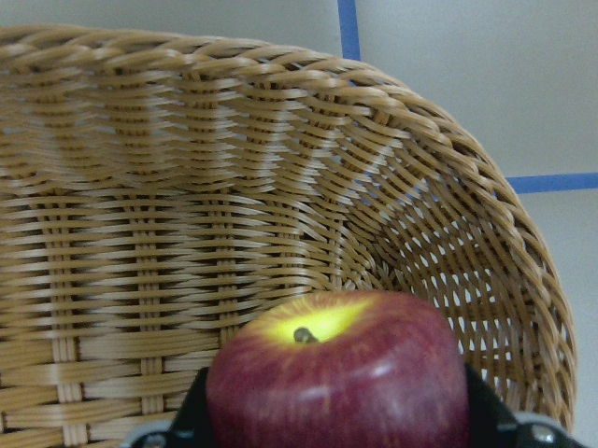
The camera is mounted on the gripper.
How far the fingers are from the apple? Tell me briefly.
Measured at the fingertips, my distance to the apple is 0.045 m.

